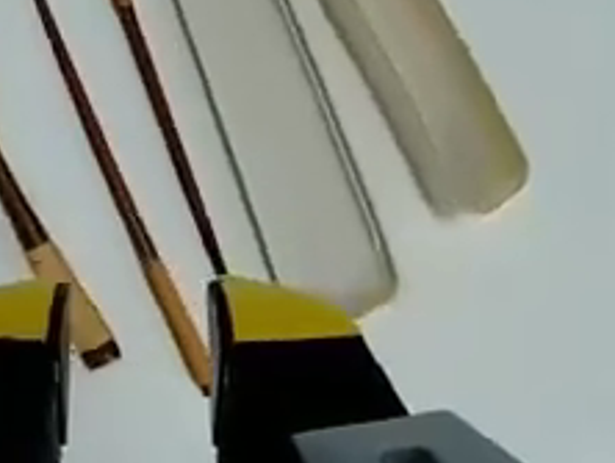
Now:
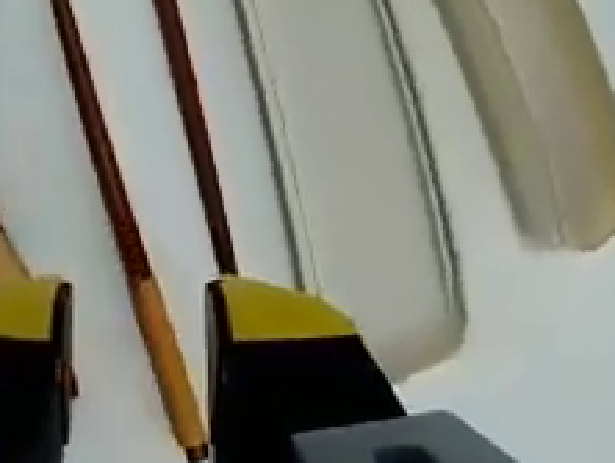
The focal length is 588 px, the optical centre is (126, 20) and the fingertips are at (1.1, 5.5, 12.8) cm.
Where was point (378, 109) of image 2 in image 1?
[309, 133]
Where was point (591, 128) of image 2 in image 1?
[481, 130]
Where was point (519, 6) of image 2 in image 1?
[414, 49]
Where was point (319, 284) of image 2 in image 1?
[281, 262]
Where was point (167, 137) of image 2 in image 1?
[161, 167]
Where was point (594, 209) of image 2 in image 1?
[487, 187]
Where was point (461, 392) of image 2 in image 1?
[401, 337]
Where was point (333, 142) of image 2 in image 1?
[279, 160]
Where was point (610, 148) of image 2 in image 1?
[498, 142]
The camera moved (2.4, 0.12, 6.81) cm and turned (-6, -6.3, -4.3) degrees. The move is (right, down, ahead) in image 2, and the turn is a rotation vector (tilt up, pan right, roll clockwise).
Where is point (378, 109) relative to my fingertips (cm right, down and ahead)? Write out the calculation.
Match in image 1: (309, 133)
Lens distortion: too large to triangulate
Depth by eye ≈ 18.4 cm
Right of the camera ≈ 8.5 cm
Down from the camera ≈ 3.0 cm
Offset = (right, down, depth) − fingertips = (8.5, 3.0, 18.4) − (1.1, 5.5, 12.8) = (7.4, -2.5, 5.6) cm
If I closed now, would that point be between the fingertips? no
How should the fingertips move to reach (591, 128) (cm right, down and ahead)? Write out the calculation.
Match in image 1: (481, 130)
Lens distortion: too large to triangulate
Depth by eye ≈ 16.6 cm
Right of the camera ≈ 17.4 cm
Down from the camera ≈ 4.0 cm
Offset = (right, down, depth) − fingertips = (17.4, 4.0, 16.6) − (1.1, 5.5, 12.8) = (16.3, -1.5, 3.8) cm
If I closed now, would that point be between the fingertips? no
